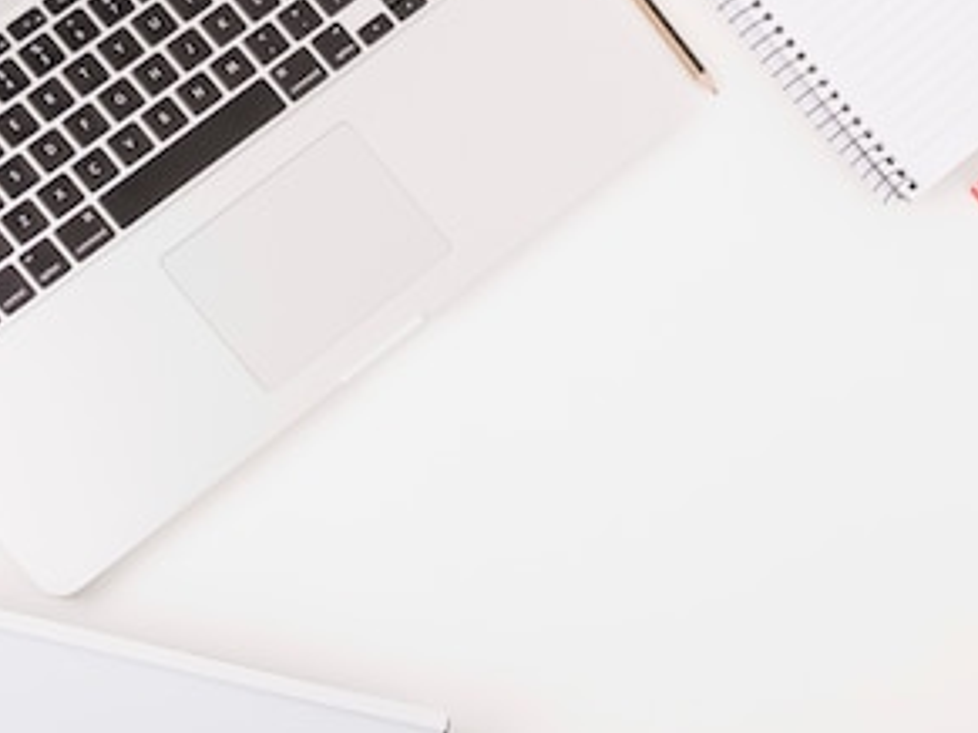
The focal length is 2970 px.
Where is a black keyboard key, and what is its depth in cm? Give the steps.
Position in the image: (193, 152)
Endpoints: (109, 213), (273, 92)
Apparent size = sqrt((273 - 109)^2 + (213 - 92)^2) = 204 px
True size ≈ 9.2 cm
Distance = focal length * true size / apparent size = 2970 * 9.2 / 204 = 133.9 cm
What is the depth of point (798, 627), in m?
1.401
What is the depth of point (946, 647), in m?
1.412
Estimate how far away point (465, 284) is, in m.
1.375
